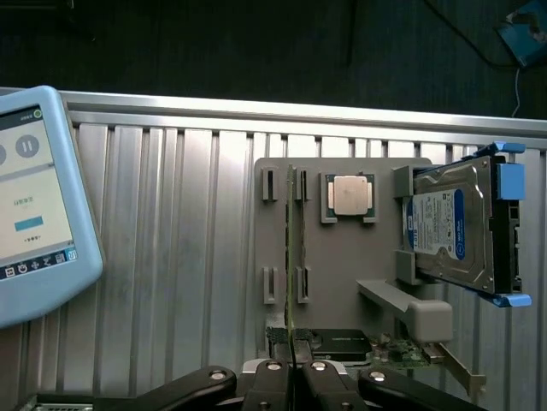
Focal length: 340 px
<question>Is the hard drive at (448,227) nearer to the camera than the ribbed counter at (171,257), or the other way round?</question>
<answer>the hard drive</answer>
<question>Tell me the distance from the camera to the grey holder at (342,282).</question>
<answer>approximately 0.382 m</answer>
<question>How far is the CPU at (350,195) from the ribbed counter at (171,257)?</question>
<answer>approximately 0.213 m</answer>
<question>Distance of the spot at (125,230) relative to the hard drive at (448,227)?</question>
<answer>approximately 0.332 m</answer>
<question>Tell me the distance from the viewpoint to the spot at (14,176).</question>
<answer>approximately 0.342 m</answer>
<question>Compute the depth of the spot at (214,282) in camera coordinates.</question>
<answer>approximately 0.382 m</answer>
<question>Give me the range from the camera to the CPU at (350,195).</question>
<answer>approximately 0.372 m</answer>
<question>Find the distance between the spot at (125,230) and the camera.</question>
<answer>approximately 0.380 m</answer>
